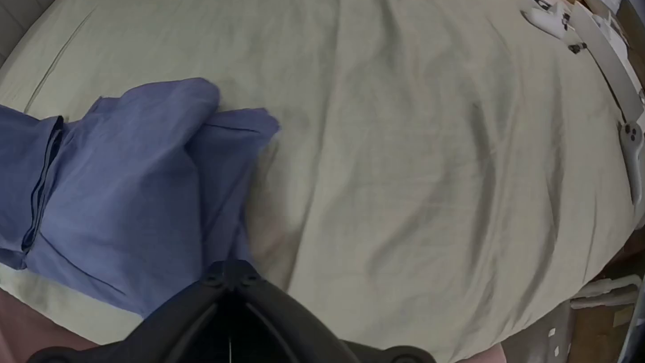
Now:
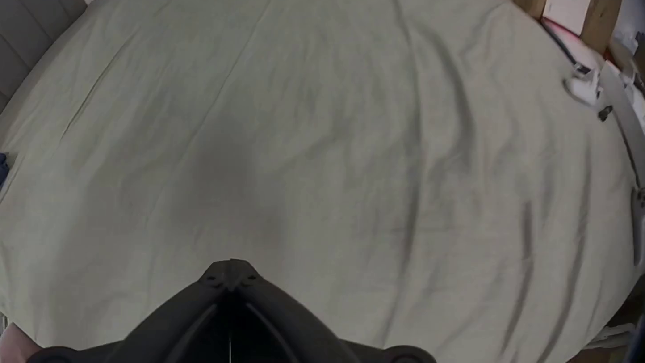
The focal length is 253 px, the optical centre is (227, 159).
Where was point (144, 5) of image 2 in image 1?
out of view
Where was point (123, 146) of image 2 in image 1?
[75, 98]
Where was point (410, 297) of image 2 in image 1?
[328, 194]
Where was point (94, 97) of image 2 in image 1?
[56, 66]
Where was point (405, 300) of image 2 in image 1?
[323, 197]
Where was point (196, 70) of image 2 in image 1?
[139, 27]
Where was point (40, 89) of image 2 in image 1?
[13, 72]
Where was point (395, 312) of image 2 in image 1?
[312, 210]
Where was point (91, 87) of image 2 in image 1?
[54, 59]
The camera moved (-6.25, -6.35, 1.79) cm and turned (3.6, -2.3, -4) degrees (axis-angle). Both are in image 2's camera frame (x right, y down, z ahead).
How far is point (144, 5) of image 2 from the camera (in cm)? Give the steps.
Same point in image 1: out of view, so can't triangulate
Estimated depth ≈ 57.3 cm
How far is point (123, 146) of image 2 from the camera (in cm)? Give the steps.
Same point in image 1: (75, 98)
Lens distortion: too large to triangulate
Estimated depth ≈ 29.8 cm
